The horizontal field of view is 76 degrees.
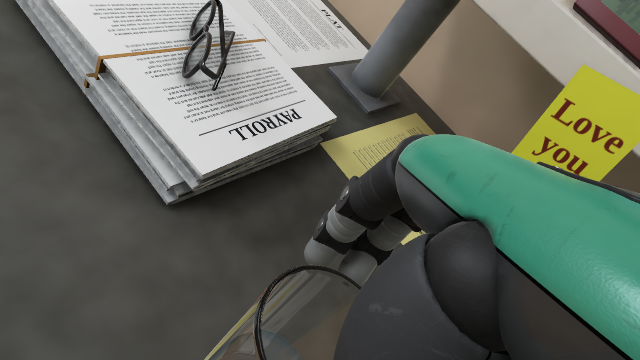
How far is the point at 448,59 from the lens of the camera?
802 millimetres

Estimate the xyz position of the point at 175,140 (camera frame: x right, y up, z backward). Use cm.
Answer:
(-12.1, 3.3, -34.5)

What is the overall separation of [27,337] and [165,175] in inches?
5.79

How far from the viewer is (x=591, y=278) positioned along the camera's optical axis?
0.07 meters

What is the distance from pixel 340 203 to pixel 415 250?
113mm

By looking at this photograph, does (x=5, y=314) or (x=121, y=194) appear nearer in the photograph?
(x=5, y=314)

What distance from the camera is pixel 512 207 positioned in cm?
9.0

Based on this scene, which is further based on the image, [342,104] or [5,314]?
[342,104]

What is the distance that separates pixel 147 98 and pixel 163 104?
0.01 meters

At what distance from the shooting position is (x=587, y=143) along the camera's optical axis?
1.225 ft

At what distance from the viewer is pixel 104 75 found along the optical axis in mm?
370

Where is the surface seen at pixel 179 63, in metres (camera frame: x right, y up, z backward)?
(-0.139, 0.115, -0.408)

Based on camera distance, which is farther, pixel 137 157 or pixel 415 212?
pixel 137 157

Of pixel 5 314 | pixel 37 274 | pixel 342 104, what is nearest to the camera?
pixel 5 314

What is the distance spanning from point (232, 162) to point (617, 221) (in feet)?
1.05

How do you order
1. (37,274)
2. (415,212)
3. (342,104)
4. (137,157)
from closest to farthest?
1. (415,212)
2. (37,274)
3. (137,157)
4. (342,104)

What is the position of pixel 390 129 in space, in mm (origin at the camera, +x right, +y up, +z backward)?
(111, 79, -647)

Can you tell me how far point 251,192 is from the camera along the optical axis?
416 mm

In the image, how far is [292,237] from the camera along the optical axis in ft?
1.34

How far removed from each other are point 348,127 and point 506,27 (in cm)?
25.1

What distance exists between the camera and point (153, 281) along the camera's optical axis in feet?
1.02

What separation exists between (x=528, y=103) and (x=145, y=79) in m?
0.65

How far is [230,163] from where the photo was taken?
0.36 m
